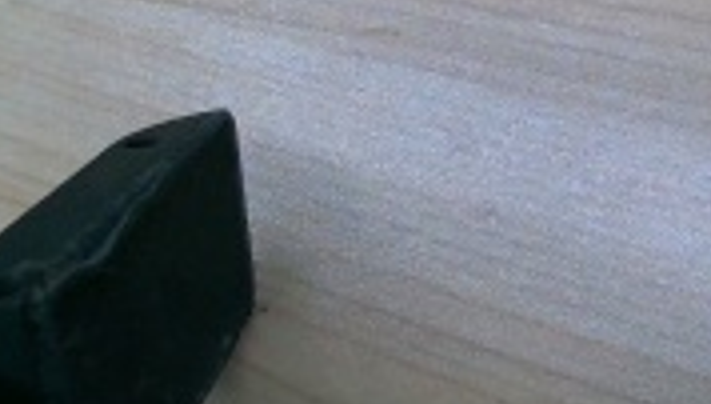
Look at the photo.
Relative to the camera, the point at (701, 134) sits at a depth of 10 cm.
The camera is separated from the point at (581, 58) by 11 cm.
In camera coordinates, the point at (433, 114) has a depth of 11 cm.
The camera sees the point at (565, 254) at a depth of 10 cm.
The straight-line distance between the point at (433, 114) and the point at (449, 178) is 1 cm.
